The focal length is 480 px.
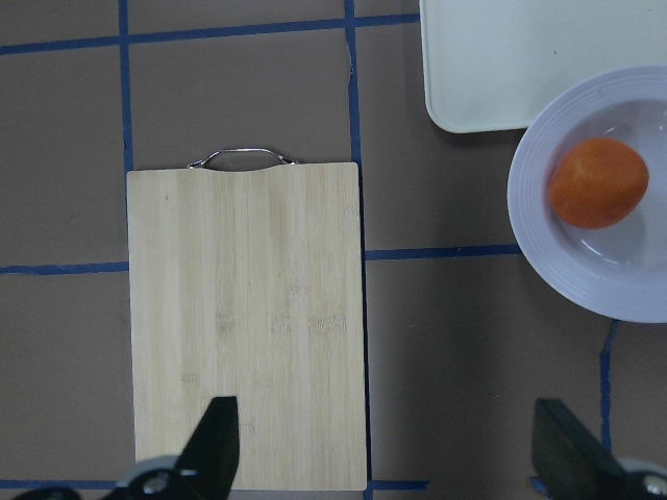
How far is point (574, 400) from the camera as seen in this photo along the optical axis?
484 millimetres

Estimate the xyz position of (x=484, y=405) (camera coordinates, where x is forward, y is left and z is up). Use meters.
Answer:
(0.493, -0.149, -0.160)

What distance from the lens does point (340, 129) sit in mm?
499

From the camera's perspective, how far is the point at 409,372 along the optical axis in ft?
1.635

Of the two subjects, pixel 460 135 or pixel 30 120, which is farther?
pixel 30 120

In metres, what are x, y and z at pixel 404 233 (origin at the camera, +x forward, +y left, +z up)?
(0.496, -0.069, 0.016)

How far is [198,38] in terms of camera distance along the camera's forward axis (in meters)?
0.508

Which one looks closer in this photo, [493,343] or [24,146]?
[493,343]

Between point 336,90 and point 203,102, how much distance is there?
0.462 ft

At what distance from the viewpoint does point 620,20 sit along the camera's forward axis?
47.6 centimetres

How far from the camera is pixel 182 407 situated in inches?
20.24

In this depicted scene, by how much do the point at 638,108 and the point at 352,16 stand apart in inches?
11.44

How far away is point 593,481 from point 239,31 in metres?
0.511

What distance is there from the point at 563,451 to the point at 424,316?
37.1 cm

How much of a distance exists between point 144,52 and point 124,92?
47 mm

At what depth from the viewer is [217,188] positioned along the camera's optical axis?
1.662 ft

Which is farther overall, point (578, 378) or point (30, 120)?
point (30, 120)

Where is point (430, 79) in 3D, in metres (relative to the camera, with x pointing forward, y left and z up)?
(0.487, -0.094, 0.171)

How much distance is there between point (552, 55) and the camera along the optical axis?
1.578 feet

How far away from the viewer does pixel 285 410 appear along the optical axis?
50.5cm

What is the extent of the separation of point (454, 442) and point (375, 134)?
32.7 centimetres
